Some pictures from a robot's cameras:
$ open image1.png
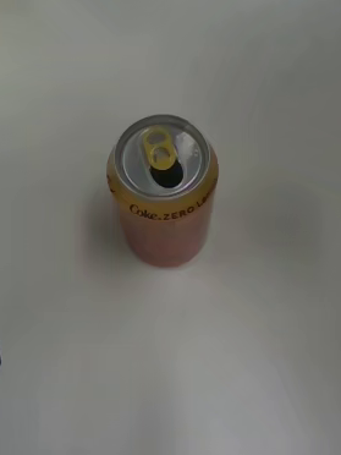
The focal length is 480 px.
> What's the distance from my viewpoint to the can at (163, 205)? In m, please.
0.263
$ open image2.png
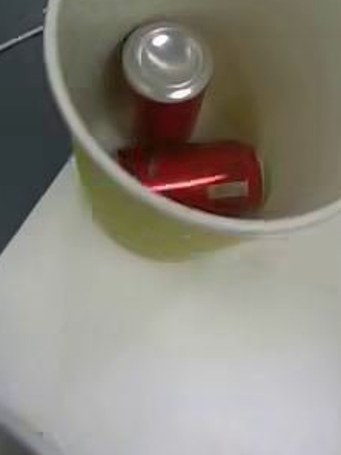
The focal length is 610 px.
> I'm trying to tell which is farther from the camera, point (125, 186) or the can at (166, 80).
can at (166, 80)
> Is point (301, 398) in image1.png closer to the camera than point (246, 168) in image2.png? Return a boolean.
True
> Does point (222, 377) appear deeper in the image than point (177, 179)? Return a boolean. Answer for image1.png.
True
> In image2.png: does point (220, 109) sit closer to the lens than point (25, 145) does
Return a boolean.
True
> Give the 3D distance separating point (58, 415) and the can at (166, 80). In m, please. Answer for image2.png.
0.264
